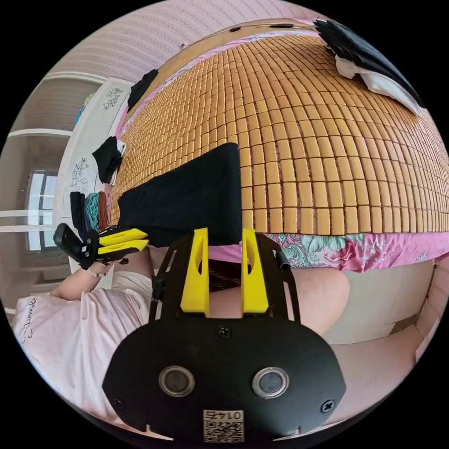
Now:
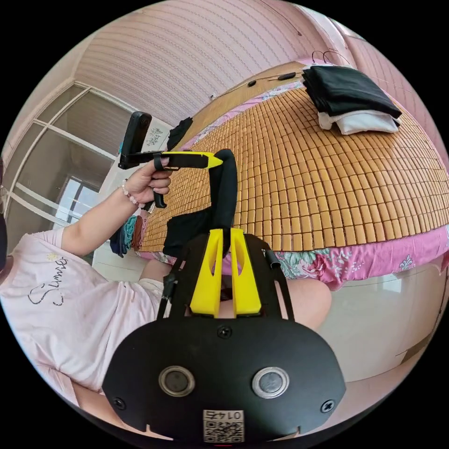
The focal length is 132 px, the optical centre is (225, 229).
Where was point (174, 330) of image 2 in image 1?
on the gripper
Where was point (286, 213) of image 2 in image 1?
[305, 175]
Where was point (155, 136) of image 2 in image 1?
[114, 96]
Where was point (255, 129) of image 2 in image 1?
[242, 64]
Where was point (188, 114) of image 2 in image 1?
[153, 66]
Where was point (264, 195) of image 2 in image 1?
[265, 143]
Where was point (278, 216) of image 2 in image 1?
[292, 177]
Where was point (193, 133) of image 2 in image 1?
[158, 83]
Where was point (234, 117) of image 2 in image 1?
[210, 57]
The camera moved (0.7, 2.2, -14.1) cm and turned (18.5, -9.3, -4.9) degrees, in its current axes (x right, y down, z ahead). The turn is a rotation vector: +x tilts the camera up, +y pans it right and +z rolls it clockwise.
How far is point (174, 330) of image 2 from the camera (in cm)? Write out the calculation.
Match in image 1: it moves with the camera, so can't triangulate
Estimated depth ≈ 4.4 cm
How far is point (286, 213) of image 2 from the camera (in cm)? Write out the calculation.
Match in image 1: (305, 175)
Lens distortion: too large to triangulate
Estimated depth ≈ 31.1 cm
